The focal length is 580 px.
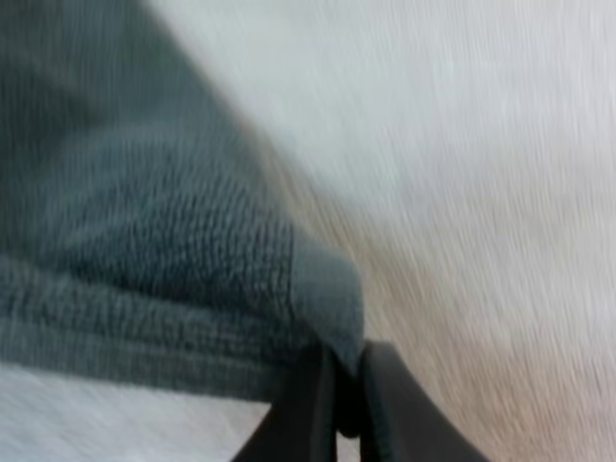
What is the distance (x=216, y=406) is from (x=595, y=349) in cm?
17.5

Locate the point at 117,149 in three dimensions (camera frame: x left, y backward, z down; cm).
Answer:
(6.6, -19.8, -3.0)

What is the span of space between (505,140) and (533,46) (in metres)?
0.053

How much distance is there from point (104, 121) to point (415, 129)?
5.83 inches

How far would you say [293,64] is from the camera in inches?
11.28

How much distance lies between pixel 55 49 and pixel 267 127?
10.2 centimetres

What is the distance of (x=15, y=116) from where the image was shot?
19.8cm

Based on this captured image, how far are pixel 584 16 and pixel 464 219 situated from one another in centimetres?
12.8

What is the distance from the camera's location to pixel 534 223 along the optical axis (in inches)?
11.14

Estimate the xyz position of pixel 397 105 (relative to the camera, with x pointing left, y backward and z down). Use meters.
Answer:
(-0.041, -0.288, -0.066)

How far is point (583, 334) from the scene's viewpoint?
10.78 inches

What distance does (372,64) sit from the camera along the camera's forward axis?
0.290 metres

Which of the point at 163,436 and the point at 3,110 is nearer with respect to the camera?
the point at 3,110

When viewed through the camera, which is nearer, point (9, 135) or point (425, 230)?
point (9, 135)

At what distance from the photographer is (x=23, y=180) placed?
0.195m

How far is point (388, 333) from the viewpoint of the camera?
269 mm

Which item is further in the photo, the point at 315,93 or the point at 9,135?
the point at 315,93

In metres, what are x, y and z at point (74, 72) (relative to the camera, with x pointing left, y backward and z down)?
(0.083, -0.205, -0.058)

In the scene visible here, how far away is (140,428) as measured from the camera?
0.837 ft

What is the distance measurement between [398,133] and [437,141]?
1.9cm

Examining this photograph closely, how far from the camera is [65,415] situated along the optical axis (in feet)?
0.833
